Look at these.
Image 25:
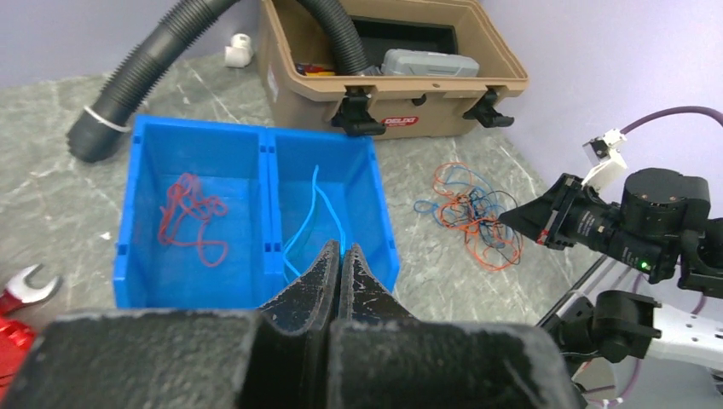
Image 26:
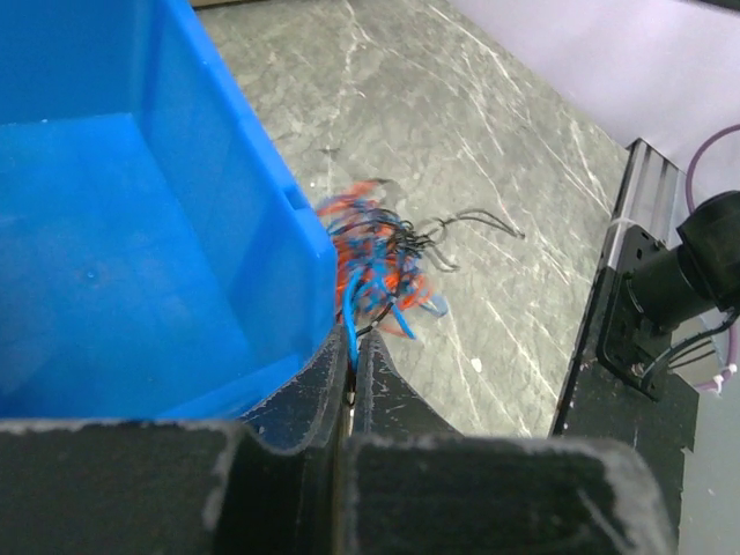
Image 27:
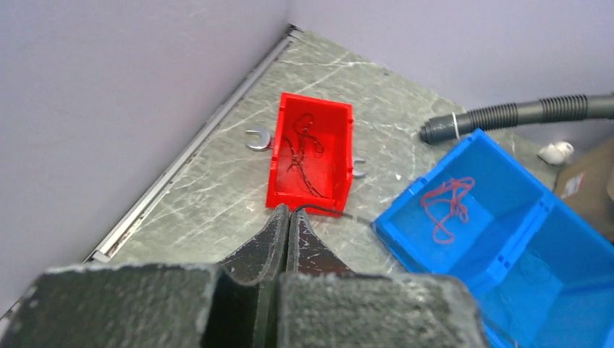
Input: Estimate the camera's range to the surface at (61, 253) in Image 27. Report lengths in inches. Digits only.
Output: 15.5
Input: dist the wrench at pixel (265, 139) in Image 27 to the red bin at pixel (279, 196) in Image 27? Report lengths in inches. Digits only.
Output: 5.4
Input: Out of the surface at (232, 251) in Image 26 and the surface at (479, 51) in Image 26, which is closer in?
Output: surface at (232, 251) in Image 26
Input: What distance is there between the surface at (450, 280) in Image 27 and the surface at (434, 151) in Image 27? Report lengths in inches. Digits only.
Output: 25.4
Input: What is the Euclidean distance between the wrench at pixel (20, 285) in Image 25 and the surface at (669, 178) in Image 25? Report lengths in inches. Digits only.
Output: 27.8
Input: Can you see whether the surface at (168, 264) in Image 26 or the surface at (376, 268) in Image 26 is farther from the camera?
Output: surface at (376, 268) in Image 26
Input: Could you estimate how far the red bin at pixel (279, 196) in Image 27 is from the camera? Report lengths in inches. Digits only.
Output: 18.4
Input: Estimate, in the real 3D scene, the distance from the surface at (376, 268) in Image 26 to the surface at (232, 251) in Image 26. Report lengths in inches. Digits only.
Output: 4.4
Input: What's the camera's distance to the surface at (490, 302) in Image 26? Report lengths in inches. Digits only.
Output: 15.8
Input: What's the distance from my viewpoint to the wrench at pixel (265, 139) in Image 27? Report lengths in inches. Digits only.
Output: 22.0
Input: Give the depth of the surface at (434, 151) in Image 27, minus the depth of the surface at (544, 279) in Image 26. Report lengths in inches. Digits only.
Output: 7.4
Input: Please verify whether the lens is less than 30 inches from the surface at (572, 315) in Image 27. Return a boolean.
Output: True
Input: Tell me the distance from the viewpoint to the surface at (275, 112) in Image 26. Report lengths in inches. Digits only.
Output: 15.8
